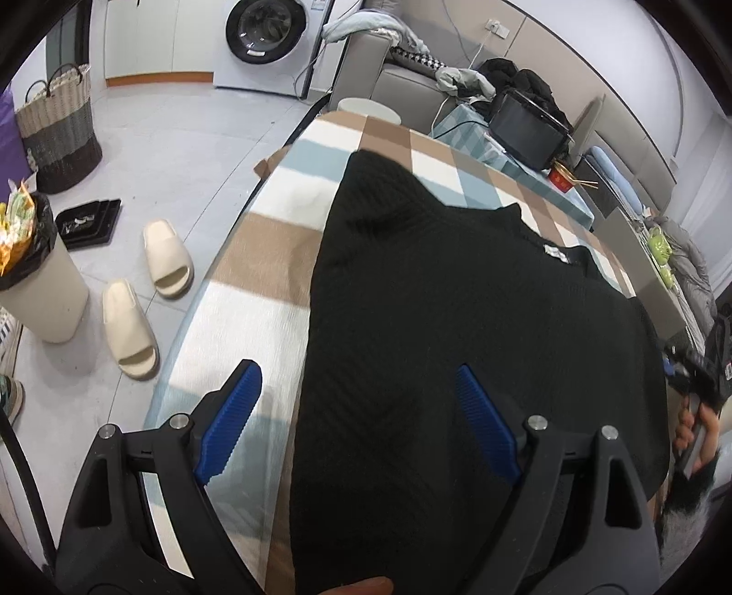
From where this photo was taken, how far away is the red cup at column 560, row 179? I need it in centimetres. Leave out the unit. 90.2
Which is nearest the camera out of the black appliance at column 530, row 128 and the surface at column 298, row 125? black appliance at column 530, row 128
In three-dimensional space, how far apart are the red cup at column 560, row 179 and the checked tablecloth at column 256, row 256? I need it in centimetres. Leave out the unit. 126.0
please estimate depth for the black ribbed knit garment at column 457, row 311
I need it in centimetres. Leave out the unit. 19.2
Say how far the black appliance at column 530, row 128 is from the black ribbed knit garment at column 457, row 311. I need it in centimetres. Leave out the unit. 104.1
